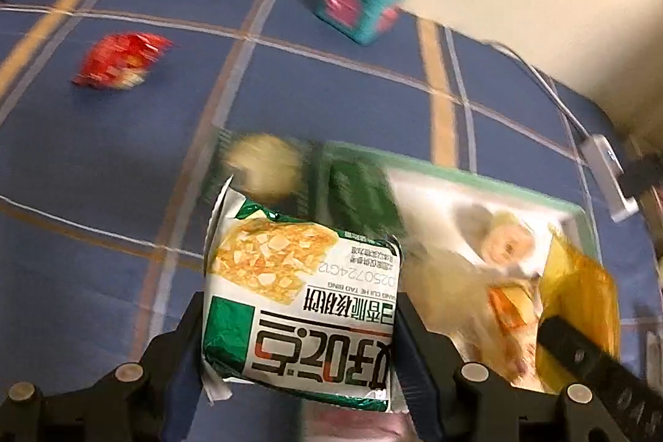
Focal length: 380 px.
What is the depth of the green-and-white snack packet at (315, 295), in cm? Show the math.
Physical size ~ 5.3 cm
Opposite edges: (204, 287), (395, 302)
Size in pixels = sqrt((395 - 204)**2 + (302 - 287)**2) = 192 px
Depth = focal length * physical size / size in pixels = 380 * 5.3 / 192 = 10.5 cm
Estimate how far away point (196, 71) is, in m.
0.32
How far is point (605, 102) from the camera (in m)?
0.49
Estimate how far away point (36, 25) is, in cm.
30.8
